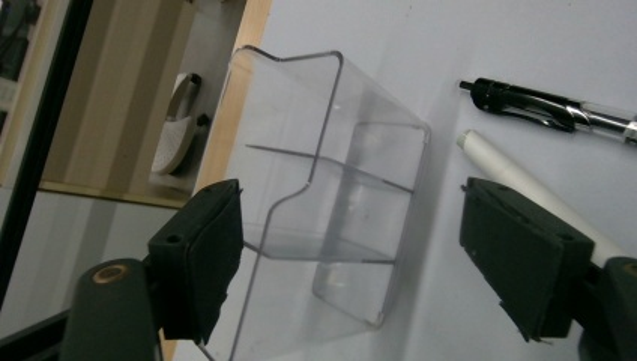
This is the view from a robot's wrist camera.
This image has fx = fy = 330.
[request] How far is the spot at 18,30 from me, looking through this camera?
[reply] Approximately 111.8 cm.
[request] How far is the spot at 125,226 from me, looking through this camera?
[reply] Approximately 121.7 cm.
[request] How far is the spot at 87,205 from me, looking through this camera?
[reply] Approximately 112.4 cm.
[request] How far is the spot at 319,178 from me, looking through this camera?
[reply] Approximately 14.4 cm.
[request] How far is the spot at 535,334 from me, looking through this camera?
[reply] Approximately 7.3 cm.
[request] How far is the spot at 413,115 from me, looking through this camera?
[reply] Approximately 19.6 cm.
